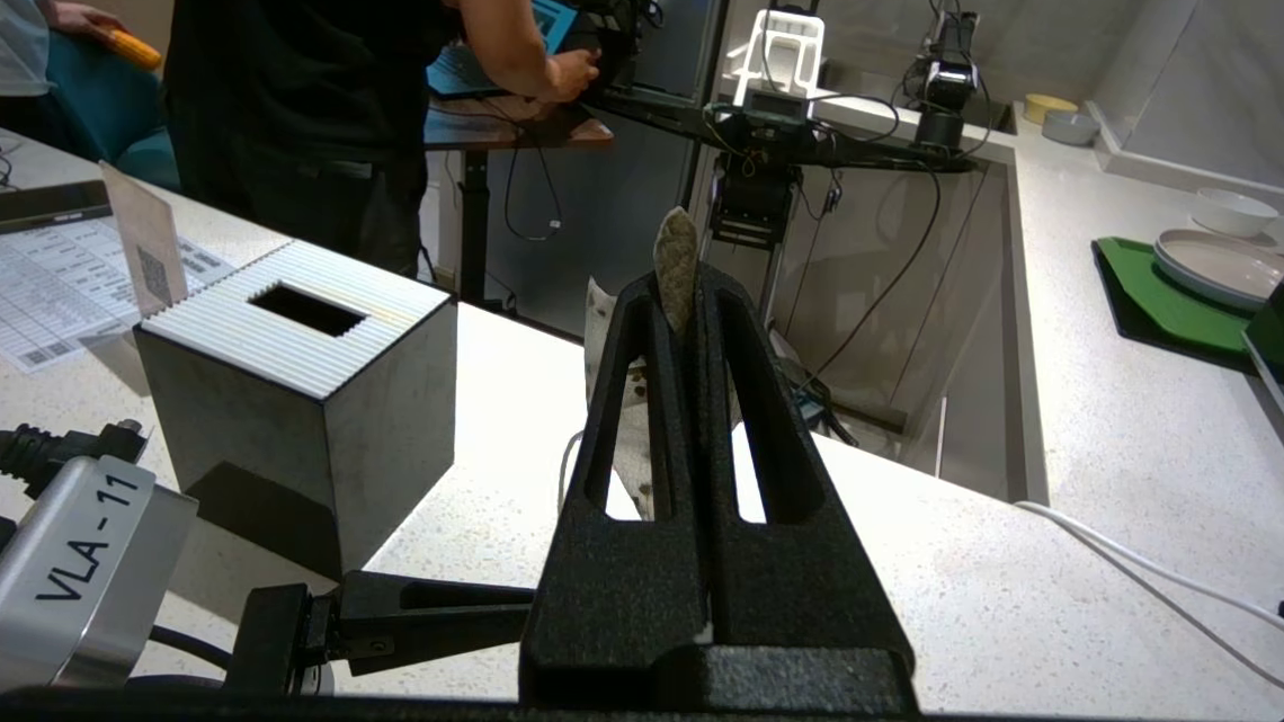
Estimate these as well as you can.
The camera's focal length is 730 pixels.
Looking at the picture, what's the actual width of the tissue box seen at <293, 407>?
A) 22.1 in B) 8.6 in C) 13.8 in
B
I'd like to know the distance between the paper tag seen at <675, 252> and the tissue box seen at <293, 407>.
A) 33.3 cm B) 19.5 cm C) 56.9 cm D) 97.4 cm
A
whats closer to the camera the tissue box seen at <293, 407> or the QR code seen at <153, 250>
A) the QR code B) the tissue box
B
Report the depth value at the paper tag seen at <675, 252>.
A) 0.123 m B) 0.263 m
A
